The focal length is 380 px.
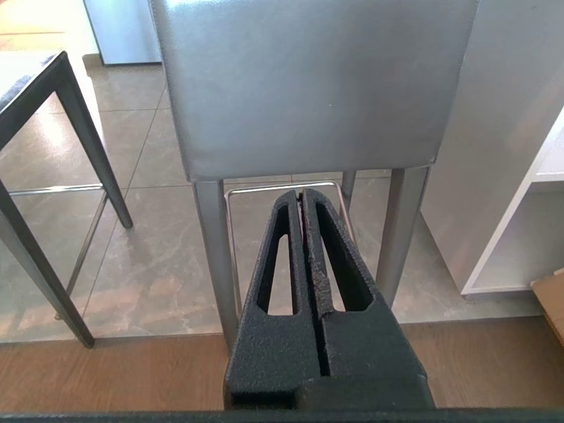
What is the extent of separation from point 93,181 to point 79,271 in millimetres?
462

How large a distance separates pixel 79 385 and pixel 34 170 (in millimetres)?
977

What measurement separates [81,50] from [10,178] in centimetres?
136.3

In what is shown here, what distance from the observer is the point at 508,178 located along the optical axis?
2.378 feet

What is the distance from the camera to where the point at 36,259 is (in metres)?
0.715

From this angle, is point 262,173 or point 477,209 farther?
point 477,209

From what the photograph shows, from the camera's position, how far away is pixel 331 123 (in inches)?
20.15

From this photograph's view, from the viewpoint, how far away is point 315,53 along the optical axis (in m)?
0.444

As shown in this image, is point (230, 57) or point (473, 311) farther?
point (473, 311)

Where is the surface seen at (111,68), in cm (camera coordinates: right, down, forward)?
(-100.9, -84.9, 219.8)

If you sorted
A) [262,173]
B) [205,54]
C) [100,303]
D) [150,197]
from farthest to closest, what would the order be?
1. [150,197]
2. [100,303]
3. [262,173]
4. [205,54]

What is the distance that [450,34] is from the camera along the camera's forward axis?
44.7 centimetres

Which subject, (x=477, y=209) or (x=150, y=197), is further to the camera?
(x=150, y=197)

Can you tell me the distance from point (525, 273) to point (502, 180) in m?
0.335

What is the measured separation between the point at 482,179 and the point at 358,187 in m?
0.601

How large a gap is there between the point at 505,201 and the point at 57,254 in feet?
3.985

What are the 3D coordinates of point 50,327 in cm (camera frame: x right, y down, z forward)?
(-61.1, 30.6, 96.7)

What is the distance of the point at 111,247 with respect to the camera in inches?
46.26

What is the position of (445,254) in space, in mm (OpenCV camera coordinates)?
(427, 113, 998)

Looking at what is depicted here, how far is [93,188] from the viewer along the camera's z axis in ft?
4.400

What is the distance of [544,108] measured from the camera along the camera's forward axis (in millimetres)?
622

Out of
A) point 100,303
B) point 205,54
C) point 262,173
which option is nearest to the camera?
point 205,54

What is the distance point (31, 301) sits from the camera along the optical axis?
3.366 feet
